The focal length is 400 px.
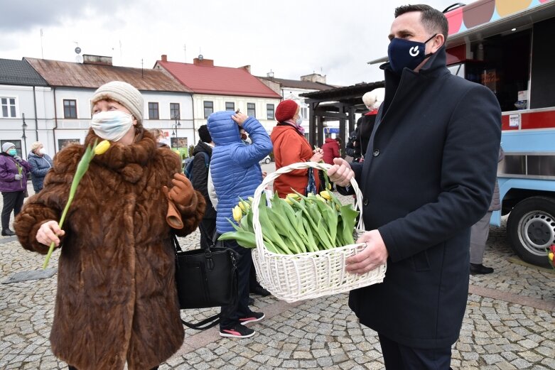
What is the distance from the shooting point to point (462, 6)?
5273 mm

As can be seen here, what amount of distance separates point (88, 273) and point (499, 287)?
425 centimetres

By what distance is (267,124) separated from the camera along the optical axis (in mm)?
43625

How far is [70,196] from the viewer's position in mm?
1603

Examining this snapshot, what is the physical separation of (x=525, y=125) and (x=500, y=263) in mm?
1803

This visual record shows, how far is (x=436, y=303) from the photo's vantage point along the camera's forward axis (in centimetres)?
156

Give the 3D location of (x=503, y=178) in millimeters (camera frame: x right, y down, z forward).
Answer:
(2962, -84, 5203)

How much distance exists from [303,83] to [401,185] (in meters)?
50.2

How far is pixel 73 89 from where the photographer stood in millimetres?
32750

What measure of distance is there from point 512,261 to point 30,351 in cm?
556

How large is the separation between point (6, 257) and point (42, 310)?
2.99 metres

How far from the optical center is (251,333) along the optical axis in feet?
11.5

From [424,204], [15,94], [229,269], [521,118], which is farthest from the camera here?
[15,94]

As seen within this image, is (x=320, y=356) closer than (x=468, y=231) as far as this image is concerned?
No

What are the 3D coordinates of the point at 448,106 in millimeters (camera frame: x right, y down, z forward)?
(642, -297, 1493)

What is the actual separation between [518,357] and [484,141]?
237cm

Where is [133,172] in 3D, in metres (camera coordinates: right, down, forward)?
(-0.71, -0.06, 1.96)

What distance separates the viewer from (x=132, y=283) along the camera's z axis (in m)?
1.88

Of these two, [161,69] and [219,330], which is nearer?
[219,330]

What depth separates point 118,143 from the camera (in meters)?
1.99

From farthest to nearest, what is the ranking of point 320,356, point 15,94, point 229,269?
1. point 15,94
2. point 320,356
3. point 229,269

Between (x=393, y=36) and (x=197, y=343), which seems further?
(x=197, y=343)

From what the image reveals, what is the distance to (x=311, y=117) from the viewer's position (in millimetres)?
15758
